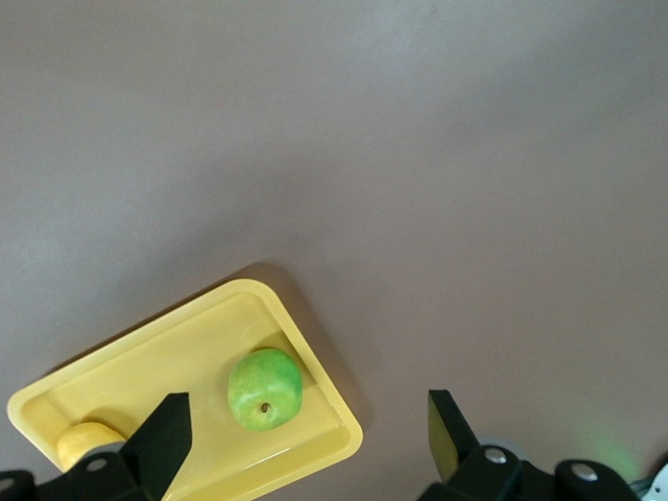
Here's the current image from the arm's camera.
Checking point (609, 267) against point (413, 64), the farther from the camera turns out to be point (609, 267).
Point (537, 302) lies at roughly 46.0 cm from the camera.
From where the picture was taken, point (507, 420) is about 51.7 cm away.
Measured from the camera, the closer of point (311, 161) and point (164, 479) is point (164, 479).
